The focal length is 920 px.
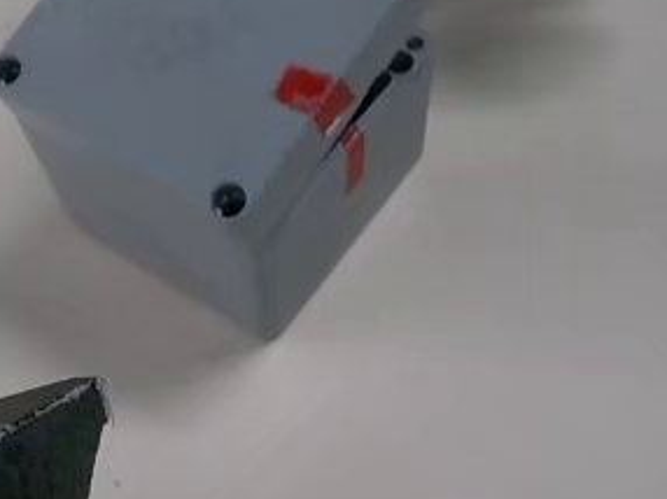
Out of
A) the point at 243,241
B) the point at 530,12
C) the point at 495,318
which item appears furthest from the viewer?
the point at 530,12

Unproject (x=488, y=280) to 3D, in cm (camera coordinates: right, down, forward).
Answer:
(4.1, 0.9, 24.4)

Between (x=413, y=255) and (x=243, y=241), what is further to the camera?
(x=413, y=255)

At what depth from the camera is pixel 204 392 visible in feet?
0.75

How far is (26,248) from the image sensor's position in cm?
25.3

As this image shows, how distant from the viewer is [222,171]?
192mm

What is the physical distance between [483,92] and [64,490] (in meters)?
0.21

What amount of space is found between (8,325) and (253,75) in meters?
0.10

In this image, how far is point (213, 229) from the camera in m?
0.20

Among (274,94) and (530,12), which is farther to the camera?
(530,12)

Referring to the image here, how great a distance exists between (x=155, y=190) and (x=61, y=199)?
0.203ft

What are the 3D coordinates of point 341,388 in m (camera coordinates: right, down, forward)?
(0.002, 0.035, 0.229)

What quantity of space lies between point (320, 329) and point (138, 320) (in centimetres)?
4.8

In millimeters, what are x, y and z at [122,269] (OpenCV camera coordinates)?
(-57, 6, 249)

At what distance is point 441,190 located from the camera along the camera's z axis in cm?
26.0

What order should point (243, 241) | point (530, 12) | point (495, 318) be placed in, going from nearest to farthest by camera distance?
point (243, 241) < point (495, 318) < point (530, 12)

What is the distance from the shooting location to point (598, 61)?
28.4cm

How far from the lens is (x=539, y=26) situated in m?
0.29

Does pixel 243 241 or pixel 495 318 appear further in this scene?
pixel 495 318

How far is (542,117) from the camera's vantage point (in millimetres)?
272

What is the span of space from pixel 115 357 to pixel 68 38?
0.08 metres

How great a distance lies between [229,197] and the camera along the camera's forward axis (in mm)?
190

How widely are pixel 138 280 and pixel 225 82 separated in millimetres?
71
